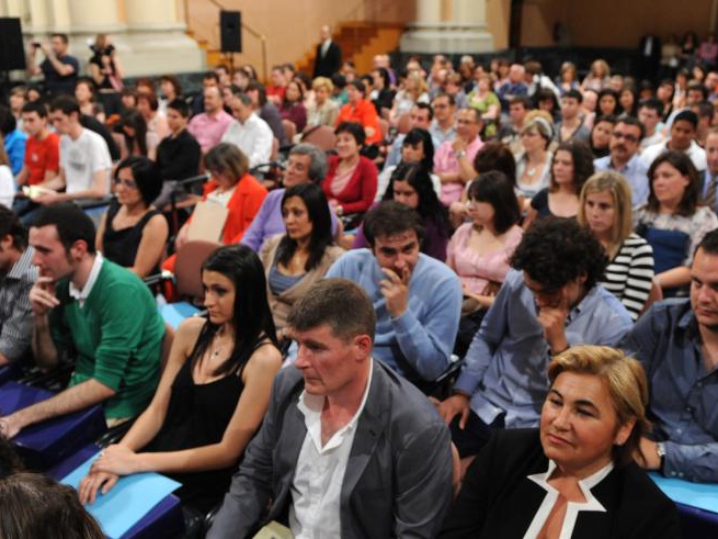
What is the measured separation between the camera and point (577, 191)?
4183mm

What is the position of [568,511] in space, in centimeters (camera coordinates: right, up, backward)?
(46, -53, -170)

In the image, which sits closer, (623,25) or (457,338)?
(457,338)

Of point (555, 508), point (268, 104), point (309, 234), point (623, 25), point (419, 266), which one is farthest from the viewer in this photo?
point (623, 25)

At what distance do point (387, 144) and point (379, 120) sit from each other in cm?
101

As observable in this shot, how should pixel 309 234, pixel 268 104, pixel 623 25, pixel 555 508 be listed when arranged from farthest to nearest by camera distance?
pixel 623 25 > pixel 268 104 > pixel 309 234 > pixel 555 508

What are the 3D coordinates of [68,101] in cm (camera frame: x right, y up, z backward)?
(-207, 120, -570)

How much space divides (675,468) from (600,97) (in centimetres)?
601

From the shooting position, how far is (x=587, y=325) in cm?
253

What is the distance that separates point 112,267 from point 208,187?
8.98 feet

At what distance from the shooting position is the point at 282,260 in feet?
11.7

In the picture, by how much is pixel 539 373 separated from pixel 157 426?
1.25m

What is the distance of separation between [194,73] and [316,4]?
508cm

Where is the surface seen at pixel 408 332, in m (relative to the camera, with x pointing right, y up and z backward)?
(0.16, -0.21, -2.59)

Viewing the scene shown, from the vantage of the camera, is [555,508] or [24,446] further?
[24,446]

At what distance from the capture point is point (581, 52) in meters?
18.2

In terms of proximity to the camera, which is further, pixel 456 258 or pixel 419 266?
pixel 456 258

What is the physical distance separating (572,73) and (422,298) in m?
9.27

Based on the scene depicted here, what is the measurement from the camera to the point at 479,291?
360 cm

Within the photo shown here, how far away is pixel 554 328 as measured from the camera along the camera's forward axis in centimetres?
243

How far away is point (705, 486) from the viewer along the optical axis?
77.6 inches

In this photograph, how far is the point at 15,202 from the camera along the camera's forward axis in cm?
563

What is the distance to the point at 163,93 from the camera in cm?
866
